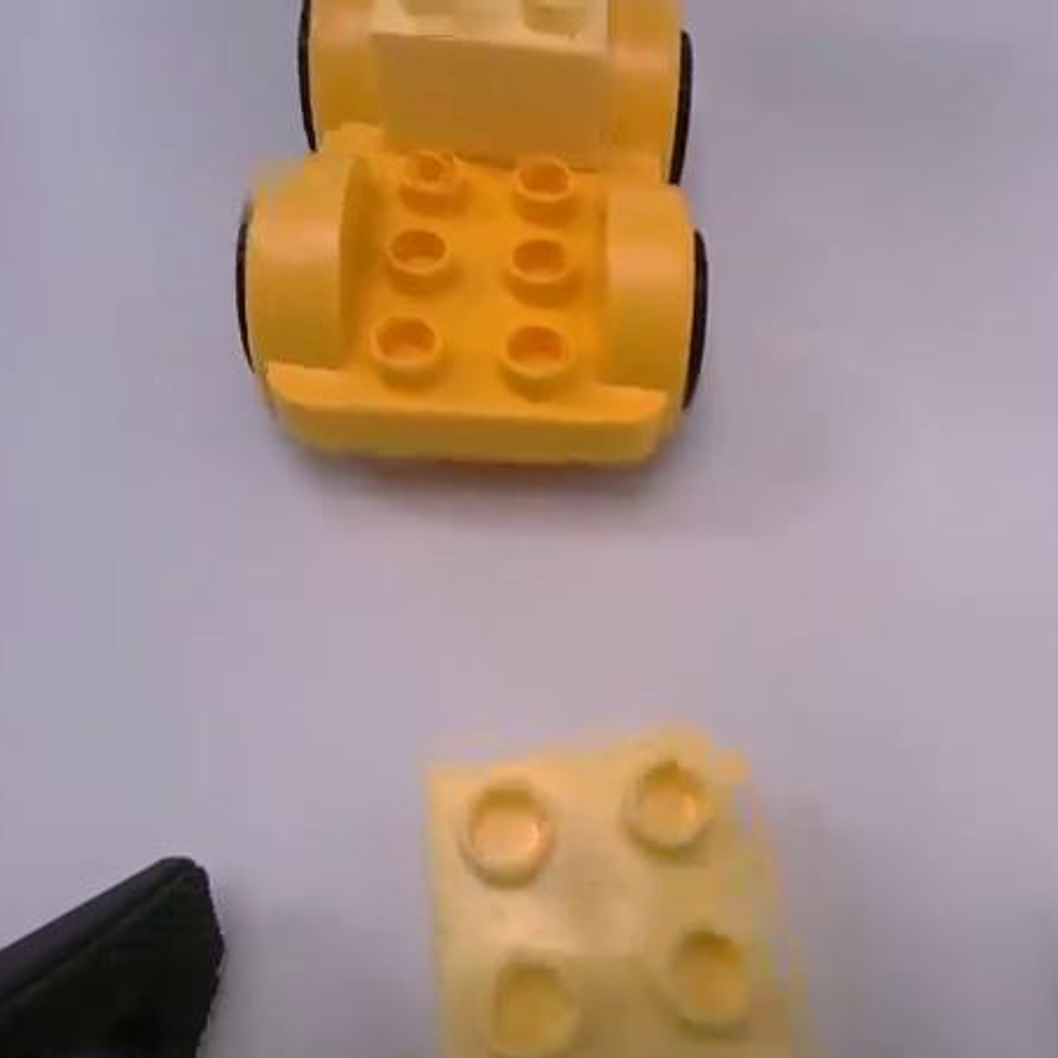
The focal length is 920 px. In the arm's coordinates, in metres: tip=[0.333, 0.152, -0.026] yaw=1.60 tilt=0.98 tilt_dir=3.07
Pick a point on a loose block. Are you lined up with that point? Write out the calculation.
Loose block: pixel (622, 937)
Going straight down, the gripper lands at: (649, 907)
Offset right in the image: about -0.004 m
Offset up in the image: about -0.004 m
Image right, in the arm's axes = (cos(yaw), sin(yaw)) = (cos(1.60), sin(1.60)) = (-0.029, 1.000)
Image up, in the arm's axes = (-sin(yaw), cos(yaw)) = (-1.000, -0.029)
Move = offset right * image right + offset up * image up = -0.004 * (-0.029, 1.000) + (-0.004) * (-1.000, -0.029) = (0.004, -0.004) m
New position = tip + move = (0.333, 0.152) + (0.004, -0.004) = (0.337, 0.148) m
Distance to move = sqrt(0.004^2 + (-0.004)^2) = 0.006 m
Lined up (within 0.02 m)? 0.006 < 0.02, so yes
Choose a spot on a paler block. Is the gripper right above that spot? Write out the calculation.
Paler block: pixel (493, 89)
Going straight down, the gripper lands at: (649, 907)
Offset right in the image: about -0.025 m
Offset up in the image: about 0.105 m
Image right, in the arm's axes = (cos(yaw), sin(yaw)) = (cos(1.60), sin(1.60)) = (-0.029, 1.000)
Image up, in the arm's axes = (-sin(yaw), cos(yaw)) = (-1.000, -0.029)
Move = offset right * image right + offset up * image up = -0.025 * (-0.029, 1.000) + 0.105 * (-1.000, -0.029) = (-0.104, -0.028) m
New position = tip + move = (0.333, 0.152) + (-0.104, -0.028) = (0.229, 0.124) m
Distance to move = sqrt((-0.104)^2 + (-0.028)^2) = 0.108 m
Lined up (within 0.02 m)? 0.108 >= 0.02, so no
